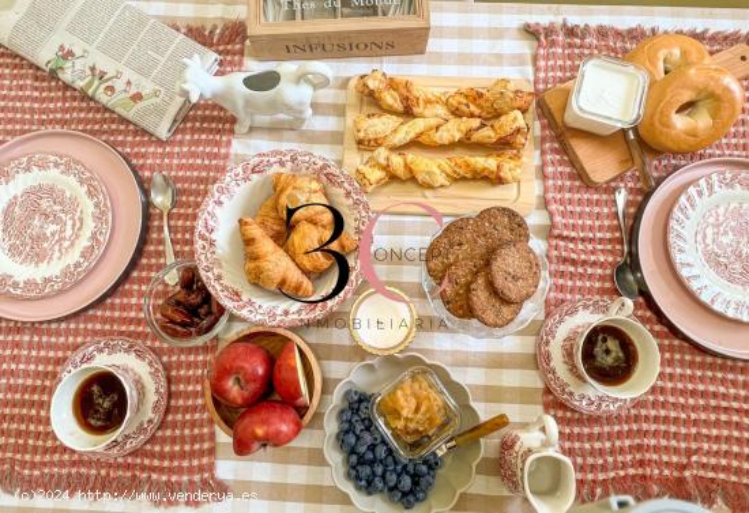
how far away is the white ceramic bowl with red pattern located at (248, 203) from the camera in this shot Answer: 91.2 cm
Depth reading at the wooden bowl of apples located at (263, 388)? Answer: 85.8 cm
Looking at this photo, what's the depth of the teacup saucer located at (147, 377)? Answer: 91.2 cm
